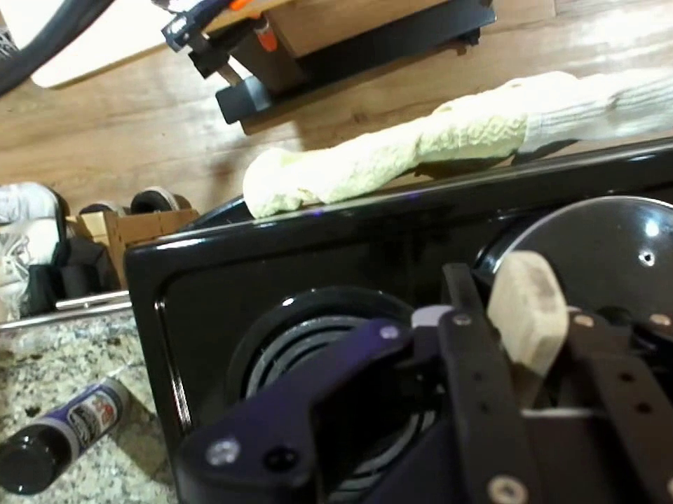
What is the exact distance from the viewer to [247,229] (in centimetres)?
39.7

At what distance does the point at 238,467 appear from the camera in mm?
82

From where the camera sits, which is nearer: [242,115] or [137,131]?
[242,115]

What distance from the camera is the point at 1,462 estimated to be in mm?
370

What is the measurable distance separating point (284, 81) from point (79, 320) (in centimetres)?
74.4

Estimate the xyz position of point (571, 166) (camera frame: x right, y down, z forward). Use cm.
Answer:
(18.0, -6.5, 38.0)

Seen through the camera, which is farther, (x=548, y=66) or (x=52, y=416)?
(x=548, y=66)

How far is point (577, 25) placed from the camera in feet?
4.047

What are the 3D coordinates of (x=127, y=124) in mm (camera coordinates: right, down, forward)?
(-549, -337, 1422)

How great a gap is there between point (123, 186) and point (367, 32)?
0.765 meters

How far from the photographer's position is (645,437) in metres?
0.074

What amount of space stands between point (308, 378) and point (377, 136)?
14.86 inches

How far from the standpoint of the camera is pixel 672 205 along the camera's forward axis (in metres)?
0.339

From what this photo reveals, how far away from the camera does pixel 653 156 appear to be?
369 mm

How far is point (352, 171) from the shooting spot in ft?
1.487

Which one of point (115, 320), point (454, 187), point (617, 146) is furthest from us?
point (115, 320)

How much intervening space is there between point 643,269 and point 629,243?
21 mm

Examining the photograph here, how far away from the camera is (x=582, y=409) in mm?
92

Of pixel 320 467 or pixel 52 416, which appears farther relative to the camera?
pixel 52 416

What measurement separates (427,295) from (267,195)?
16.9 centimetres

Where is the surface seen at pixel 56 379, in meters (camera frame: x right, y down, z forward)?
(-0.249, 0.115, 0.487)

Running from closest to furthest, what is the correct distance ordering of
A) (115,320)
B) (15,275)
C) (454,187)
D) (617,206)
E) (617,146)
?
1. (617,206)
2. (454,187)
3. (617,146)
4. (115,320)
5. (15,275)

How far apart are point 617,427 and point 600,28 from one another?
1.431 metres
